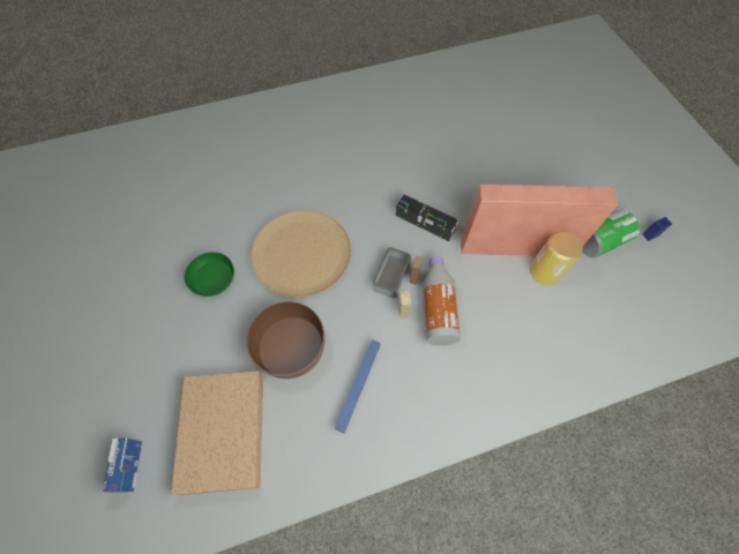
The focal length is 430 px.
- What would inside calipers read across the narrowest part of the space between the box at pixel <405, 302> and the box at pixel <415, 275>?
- 5.2 cm
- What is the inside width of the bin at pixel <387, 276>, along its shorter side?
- 4.4 cm
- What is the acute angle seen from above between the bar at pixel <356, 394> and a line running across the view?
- 68°
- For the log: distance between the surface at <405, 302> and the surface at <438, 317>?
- 6.9 cm
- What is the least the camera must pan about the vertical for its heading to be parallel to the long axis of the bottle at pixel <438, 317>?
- 0°
